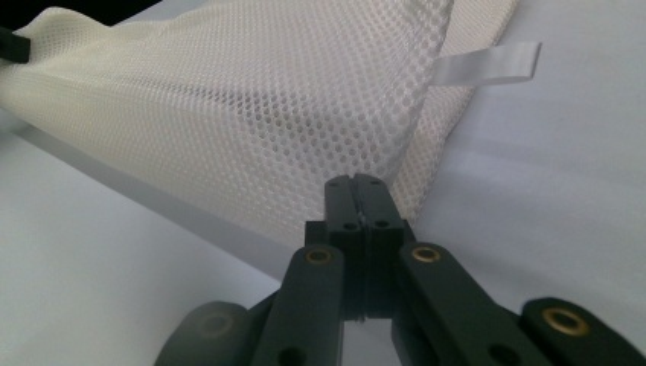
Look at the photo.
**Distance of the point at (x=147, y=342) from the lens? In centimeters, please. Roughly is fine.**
about 15 cm

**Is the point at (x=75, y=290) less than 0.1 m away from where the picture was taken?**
no

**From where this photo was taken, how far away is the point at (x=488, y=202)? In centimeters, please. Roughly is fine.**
about 16 cm

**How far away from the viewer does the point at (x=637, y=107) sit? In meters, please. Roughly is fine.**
about 0.18 m

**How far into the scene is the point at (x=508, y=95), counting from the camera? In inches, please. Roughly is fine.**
about 8 in

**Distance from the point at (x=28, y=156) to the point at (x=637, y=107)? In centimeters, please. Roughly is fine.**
about 45 cm

